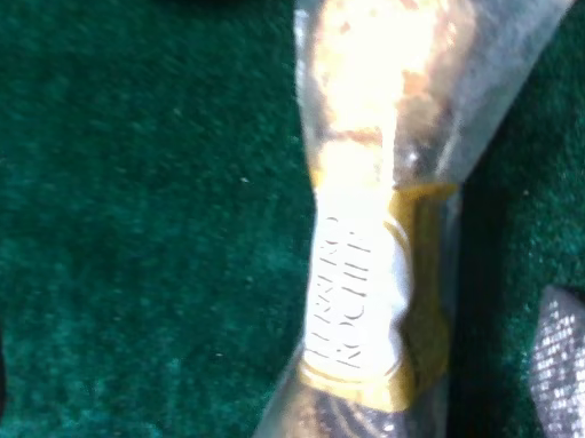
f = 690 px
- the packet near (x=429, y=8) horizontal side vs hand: Right.
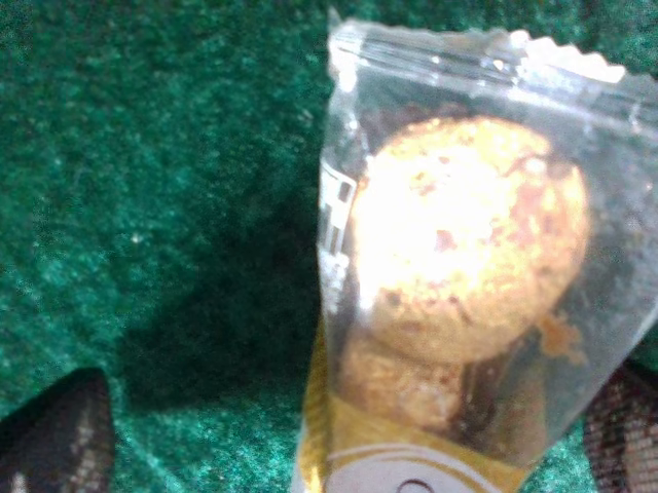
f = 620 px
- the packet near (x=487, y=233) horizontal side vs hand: Right.
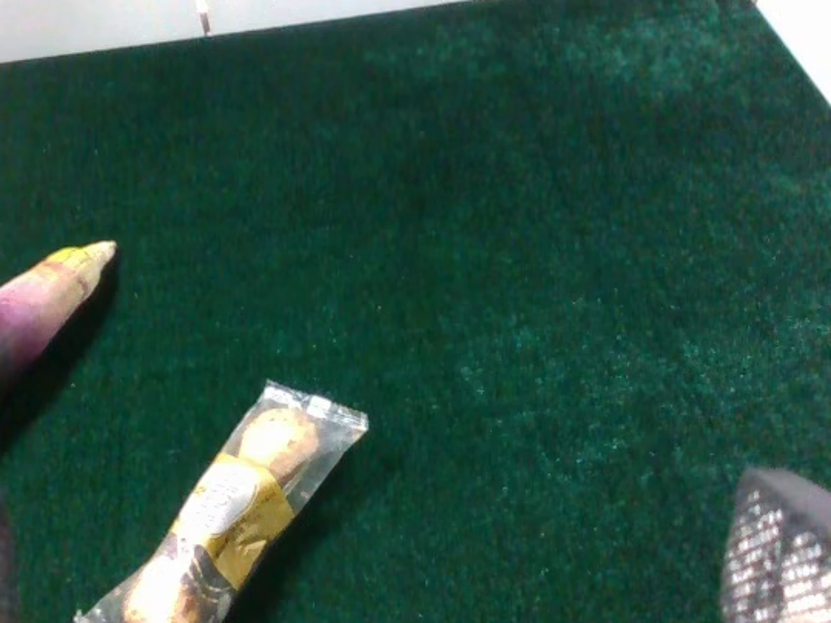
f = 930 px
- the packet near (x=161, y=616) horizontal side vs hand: Left.
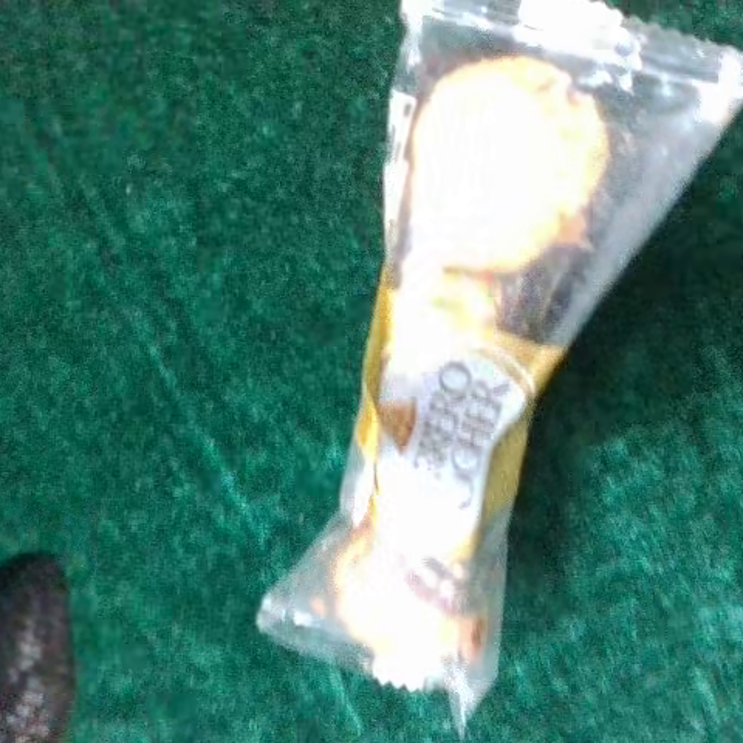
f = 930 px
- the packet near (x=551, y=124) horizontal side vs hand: Right.
